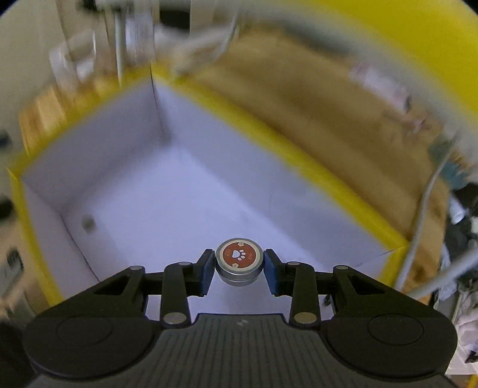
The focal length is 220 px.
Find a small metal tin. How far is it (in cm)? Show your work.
Pixel: (239, 258)
Edges: (239, 238), (239, 286)
Apparent span = 286 - 238 = 48 px
Real span: about 2.8 cm
Distance from the camera = focal length * real span / apparent span = 220 * 2.8 / 48 = 12.8 cm
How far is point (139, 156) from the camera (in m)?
0.27
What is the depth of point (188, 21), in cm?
36.1
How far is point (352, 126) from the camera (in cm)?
35.1
